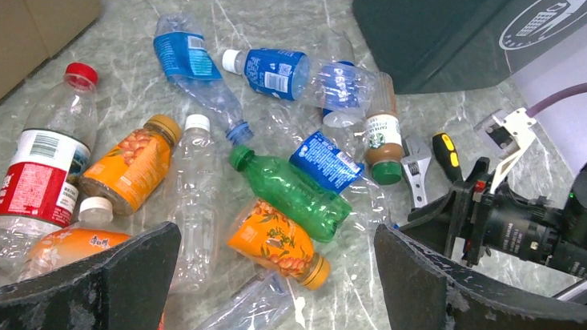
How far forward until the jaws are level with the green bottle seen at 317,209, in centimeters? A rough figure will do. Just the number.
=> 15
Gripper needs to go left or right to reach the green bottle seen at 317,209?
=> right
